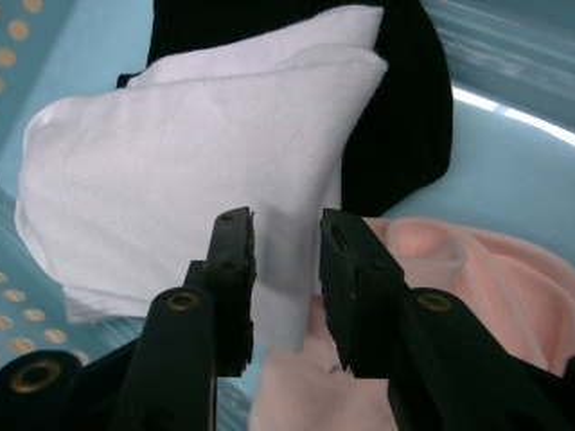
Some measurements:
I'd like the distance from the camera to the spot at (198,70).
That's 12.7cm.
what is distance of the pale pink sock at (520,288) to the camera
12.4cm from the camera.
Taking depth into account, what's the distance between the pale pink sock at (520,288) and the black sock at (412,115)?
Best guess: 6.1cm.
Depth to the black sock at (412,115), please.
It's about 12.5cm away.
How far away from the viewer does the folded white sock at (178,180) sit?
That's 11.2cm.
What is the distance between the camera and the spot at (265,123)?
Roughly 11.5cm.
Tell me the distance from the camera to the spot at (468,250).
Maybe 12.3cm.
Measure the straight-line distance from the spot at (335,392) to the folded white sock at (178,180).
It's about 8.5cm.
